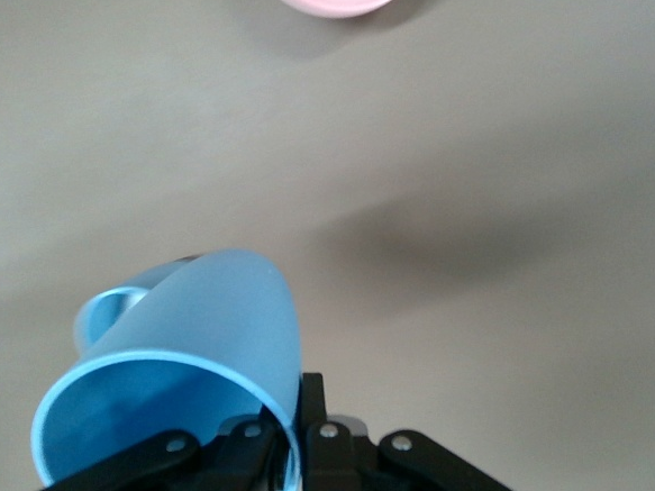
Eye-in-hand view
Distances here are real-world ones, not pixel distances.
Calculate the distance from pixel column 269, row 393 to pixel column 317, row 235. About 10.9 inches.
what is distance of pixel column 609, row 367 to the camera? About 16.0 inches.
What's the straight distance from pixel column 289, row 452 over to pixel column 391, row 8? About 12.9 inches.
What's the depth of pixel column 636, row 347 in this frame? About 15.7 inches.
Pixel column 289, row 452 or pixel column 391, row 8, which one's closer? Pixel column 289, row 452.
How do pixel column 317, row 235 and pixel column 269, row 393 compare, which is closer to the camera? Pixel column 269, row 393.
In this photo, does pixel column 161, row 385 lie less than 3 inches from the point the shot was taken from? No.
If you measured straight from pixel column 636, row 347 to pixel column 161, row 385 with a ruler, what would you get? About 16.4 inches.
